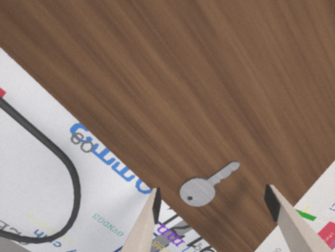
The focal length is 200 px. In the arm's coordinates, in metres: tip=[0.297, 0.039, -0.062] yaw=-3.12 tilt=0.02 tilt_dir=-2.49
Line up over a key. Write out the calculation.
Key: pixel (204, 186)
Where the gripper would land: (209, 173)
Gap right in the picture ~ -0.003 m
Gap up in the picture ~ -0.008 m
Picture right, in the arm's axes = (cos(yaw), sin(yaw)) = (cos(-3.12), sin(-3.12)) = (-1.000, -0.022)
Picture up, in the arm's axes = (-sin(yaw), cos(yaw)) = (0.022, -1.000)
Move = gap right * picture right + gap up * picture up = -0.003 * (-1.000, -0.022) + (-0.008) * (0.022, -1.000) = (0.003, 0.008) m
Target = tip + move = (0.297, 0.039) + (0.003, 0.008) = (0.300, 0.047) m
Length of the move = sqrt(0.003**2 + 0.008**2) = 0.009 m
Lined up to begin with (within 0.02 m)? 0.009 < 0.02, so yes
